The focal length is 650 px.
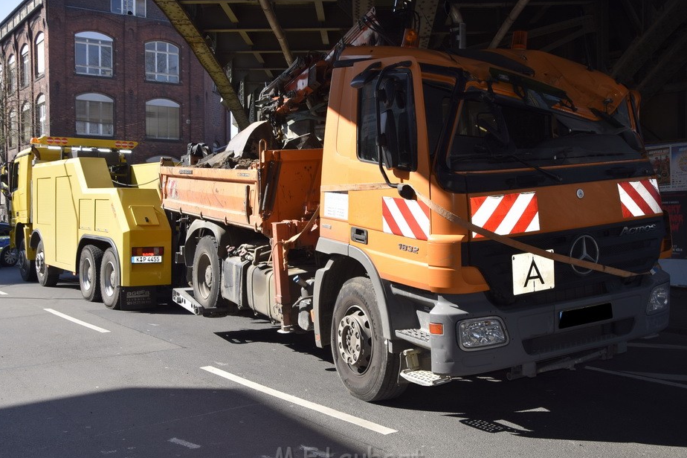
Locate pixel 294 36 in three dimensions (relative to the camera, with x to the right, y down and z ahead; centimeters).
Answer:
(-110, -428, 1442)

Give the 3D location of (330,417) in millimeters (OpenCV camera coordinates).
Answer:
(-99, 1438, 4969)

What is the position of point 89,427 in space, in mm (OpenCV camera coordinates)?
(-1880, 1473, 4837)

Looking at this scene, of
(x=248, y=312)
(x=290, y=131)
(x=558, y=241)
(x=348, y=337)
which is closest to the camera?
(x=558, y=241)

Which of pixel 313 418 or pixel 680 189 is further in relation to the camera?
pixel 680 189

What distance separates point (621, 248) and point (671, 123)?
865cm

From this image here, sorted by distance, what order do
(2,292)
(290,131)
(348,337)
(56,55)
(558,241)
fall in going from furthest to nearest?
1. (56,55)
2. (2,292)
3. (290,131)
4. (348,337)
5. (558,241)

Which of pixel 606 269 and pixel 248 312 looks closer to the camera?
pixel 606 269

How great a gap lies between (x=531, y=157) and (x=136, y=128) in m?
38.1

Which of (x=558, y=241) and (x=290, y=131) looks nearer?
(x=558, y=241)

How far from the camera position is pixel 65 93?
3748cm

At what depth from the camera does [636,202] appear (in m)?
4.85

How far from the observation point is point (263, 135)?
25.6 feet

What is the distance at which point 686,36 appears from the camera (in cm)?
970

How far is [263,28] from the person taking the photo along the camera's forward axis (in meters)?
12.9

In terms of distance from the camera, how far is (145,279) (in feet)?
33.0

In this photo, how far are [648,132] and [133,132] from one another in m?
33.2

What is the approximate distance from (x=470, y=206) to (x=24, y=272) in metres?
13.7

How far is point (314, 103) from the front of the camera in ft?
22.9

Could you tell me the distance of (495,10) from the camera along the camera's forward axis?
12.2 m

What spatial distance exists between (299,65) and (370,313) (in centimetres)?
353

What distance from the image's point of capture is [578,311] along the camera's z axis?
4.56m

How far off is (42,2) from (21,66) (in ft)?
18.0
